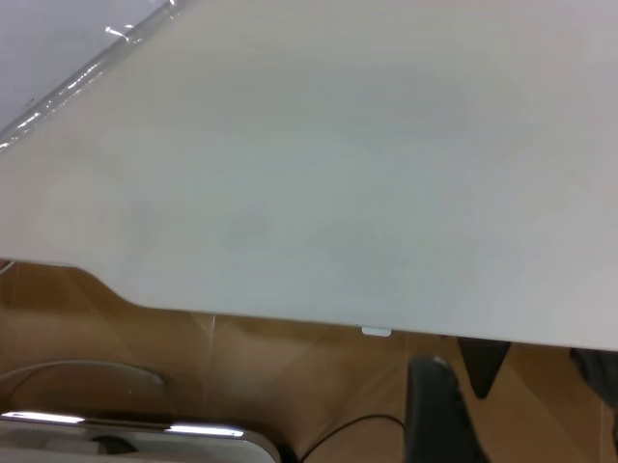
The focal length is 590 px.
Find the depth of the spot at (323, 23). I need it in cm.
42.4 centimeters.
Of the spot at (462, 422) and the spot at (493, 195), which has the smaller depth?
The spot at (462, 422).
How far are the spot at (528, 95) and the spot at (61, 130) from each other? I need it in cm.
32.7 centimeters.
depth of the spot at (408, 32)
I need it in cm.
42.4 centimeters.
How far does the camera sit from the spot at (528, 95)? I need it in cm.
41.9 centimeters.
